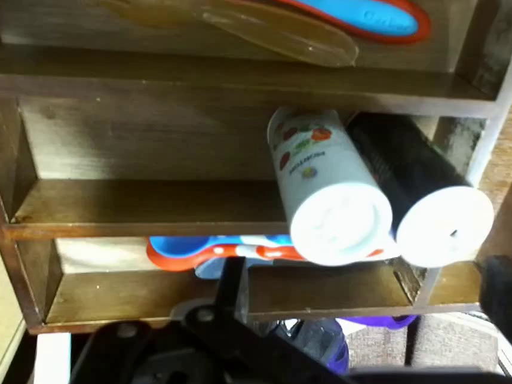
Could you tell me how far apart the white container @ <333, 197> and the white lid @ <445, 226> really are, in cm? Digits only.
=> 5.3
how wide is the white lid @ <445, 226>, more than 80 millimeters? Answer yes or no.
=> No.
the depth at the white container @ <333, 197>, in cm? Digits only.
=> 16.8
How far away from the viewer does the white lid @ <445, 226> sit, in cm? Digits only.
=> 18.5
